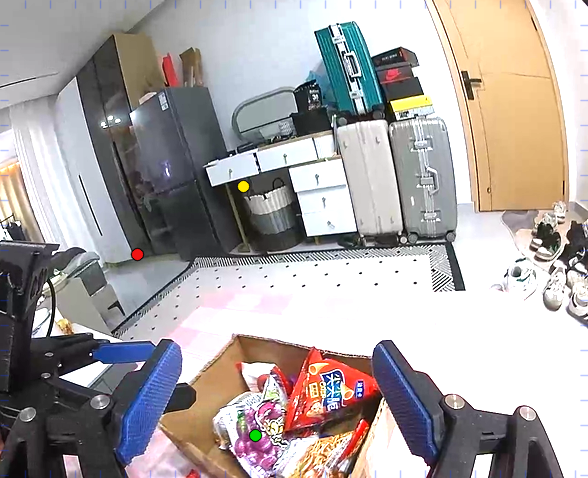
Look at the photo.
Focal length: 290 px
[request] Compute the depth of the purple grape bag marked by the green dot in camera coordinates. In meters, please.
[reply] Roughly 0.20 metres from the viewpoint.
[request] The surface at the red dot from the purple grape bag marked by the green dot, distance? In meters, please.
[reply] The distance is about 3.42 metres.
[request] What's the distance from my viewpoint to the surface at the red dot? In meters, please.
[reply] 3.08 metres.
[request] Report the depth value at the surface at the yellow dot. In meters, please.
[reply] 2.29 metres.
